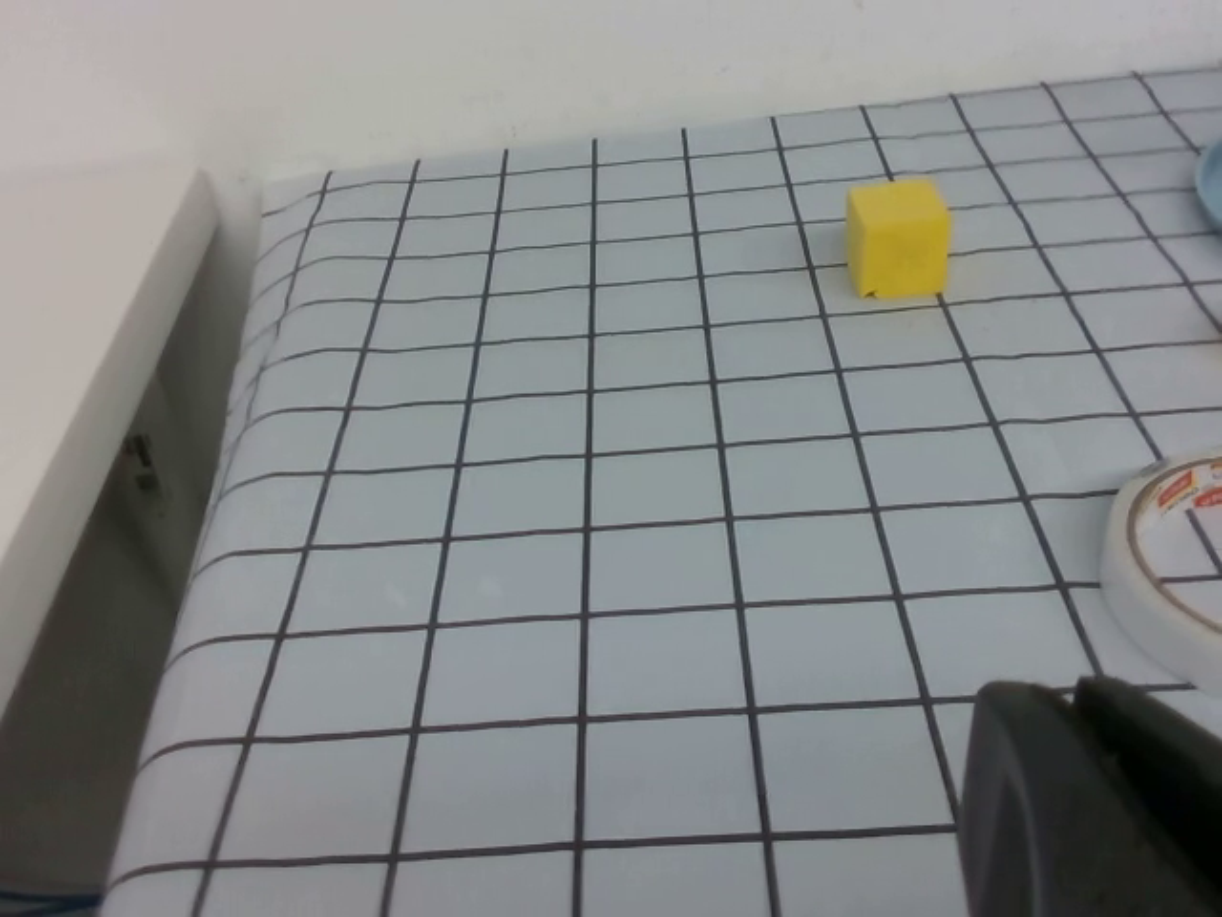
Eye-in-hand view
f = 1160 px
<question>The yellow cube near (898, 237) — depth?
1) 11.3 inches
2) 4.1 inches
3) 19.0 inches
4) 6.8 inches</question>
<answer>3</answer>
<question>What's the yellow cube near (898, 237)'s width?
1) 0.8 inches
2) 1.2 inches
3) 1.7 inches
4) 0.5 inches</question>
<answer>3</answer>
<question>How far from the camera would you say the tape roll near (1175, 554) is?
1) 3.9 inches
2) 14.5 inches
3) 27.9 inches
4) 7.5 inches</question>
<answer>2</answer>
